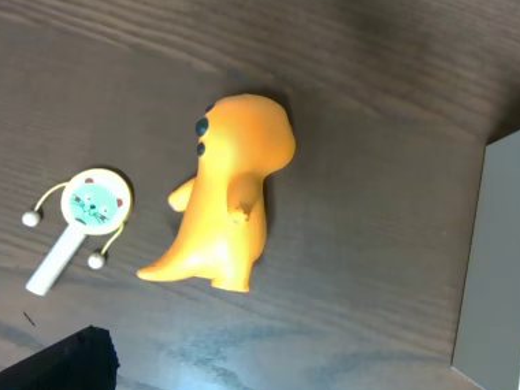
If paper is unrolled rightward across the image from beyond both, which of the small white rattle toy at (97, 195) or the orange toy at (247, 147) vanishes under it first?

the small white rattle toy

Reading the camera's view from left to right, is the gripper reached after the small white rattle toy at (97, 195)?

yes

